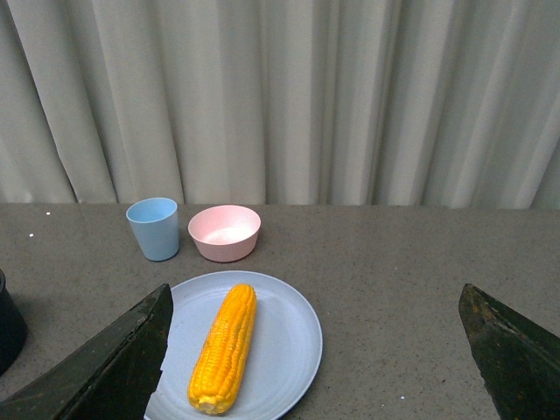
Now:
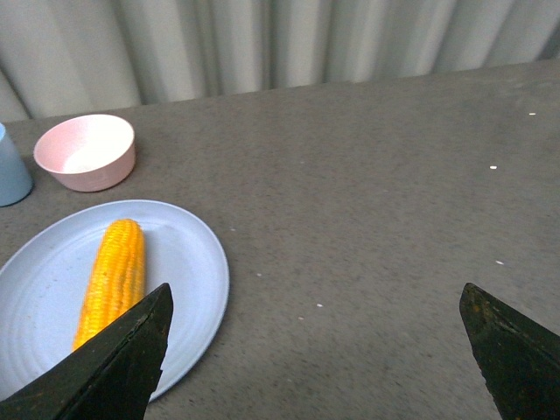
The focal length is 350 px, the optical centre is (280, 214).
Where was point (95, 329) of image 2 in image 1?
[214, 359]
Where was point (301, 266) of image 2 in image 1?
[387, 357]
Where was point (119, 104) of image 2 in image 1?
[249, 201]
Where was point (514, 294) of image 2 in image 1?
out of view
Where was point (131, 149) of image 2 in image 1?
[256, 234]
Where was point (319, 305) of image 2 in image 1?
[402, 398]
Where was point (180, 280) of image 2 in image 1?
[278, 344]
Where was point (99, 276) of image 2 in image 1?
[221, 321]
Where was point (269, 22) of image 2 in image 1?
[379, 153]
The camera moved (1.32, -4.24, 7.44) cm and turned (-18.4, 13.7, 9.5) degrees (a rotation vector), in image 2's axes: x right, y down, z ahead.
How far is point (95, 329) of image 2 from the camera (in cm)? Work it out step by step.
Same point in image 1: (214, 359)
Lens distortion: small
Without the rotation = (214, 359) rotated by (18.4, -13.7, -9.5) degrees = (147, 260)
Parallax in y = 260 - 329 = -69 px
Pixels from centre = 260 - 214 = 46 px
Depth = (focal length * move down - pixels from centre * move ahead) / parallax = (350 * (-4.24) - 46 * 7.44) / (-69) = (-1484 - 342.24) / (-69) = -1826.24 / (-69) = 26.5 cm
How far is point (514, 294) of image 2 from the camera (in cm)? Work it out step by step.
Same point in image 1: out of view, so can't triangulate
Estimated depth: about 35.8 cm
